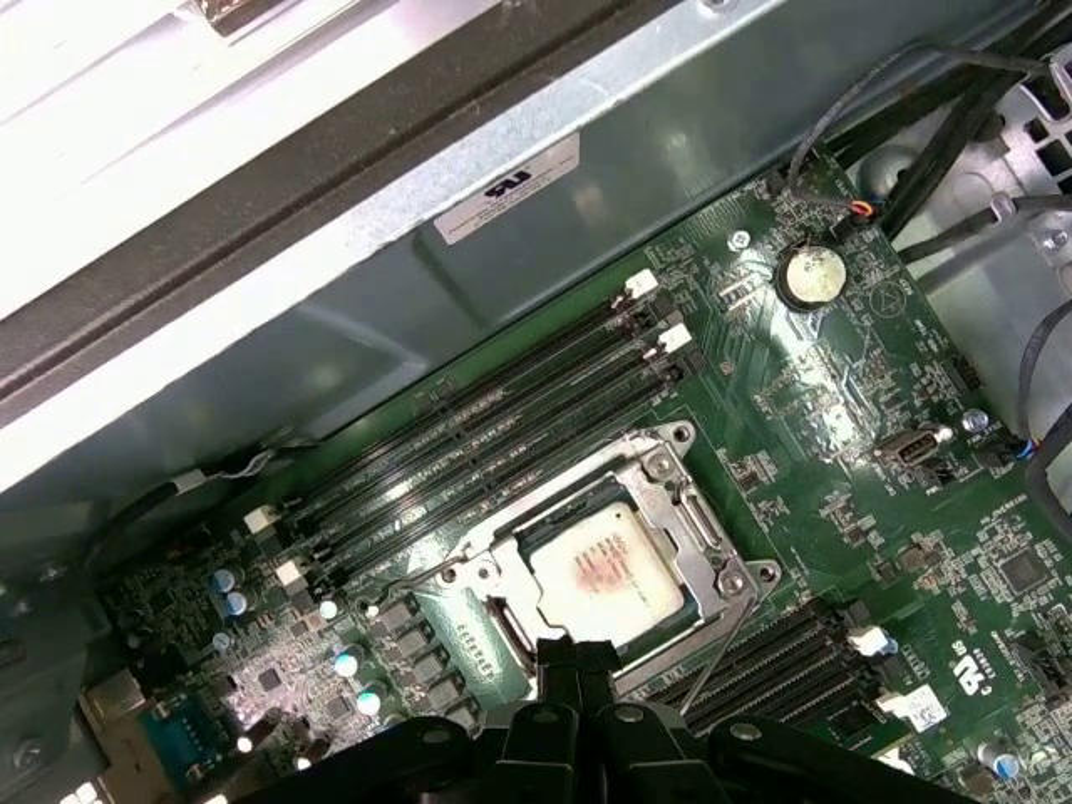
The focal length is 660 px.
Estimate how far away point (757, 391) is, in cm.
22.8
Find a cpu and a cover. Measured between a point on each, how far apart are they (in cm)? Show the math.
Cpu: at (595, 578), depth ≈ 22.1 cm
Cover: at (685, 511), depth ≈ 22.1 cm
Gap across the image ≈ 3.8 cm
Depth gap = 22.1 - 22.1 = 0.0 cm
Straight-line distance = sqrt(gap across the image^2 + depth gap^2) = sqrt(3.8^2 + 0.0^2) = 3.8 cm
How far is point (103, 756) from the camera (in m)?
0.204
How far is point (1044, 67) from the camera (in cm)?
21.0
